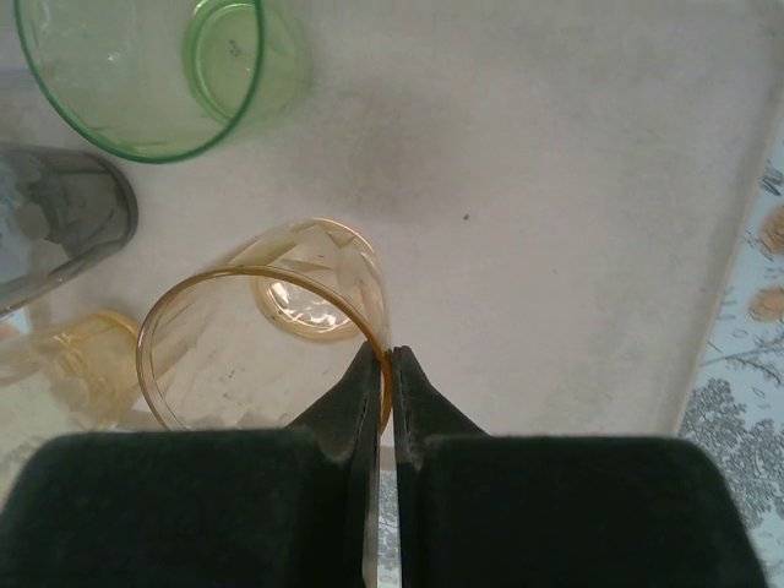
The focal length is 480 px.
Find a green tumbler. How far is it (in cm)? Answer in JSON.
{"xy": [159, 80], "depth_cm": 24.3}
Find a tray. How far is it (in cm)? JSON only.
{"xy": [545, 164], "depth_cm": 23.5}
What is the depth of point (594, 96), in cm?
22.3
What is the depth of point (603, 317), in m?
0.256
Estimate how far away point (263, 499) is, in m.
0.032
